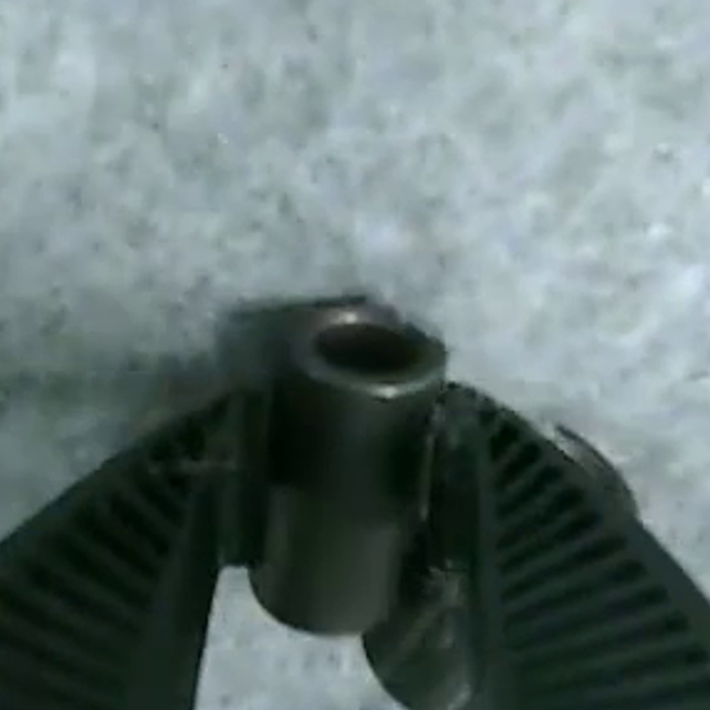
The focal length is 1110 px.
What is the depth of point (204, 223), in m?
0.119
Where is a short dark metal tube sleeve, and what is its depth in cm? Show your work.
Position in the image: (362, 379)
Endpoints: (312, 633), (373, 307)
Span in the image = sqrt((373 - 312)^2 + (633 - 307)^2) = 332 px
True span: about 3.5 cm
Depth = focal length * true span / span in the image = 1110 * 3.5 / 332 = 11.7 cm
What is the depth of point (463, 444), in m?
0.112
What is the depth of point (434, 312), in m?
0.124
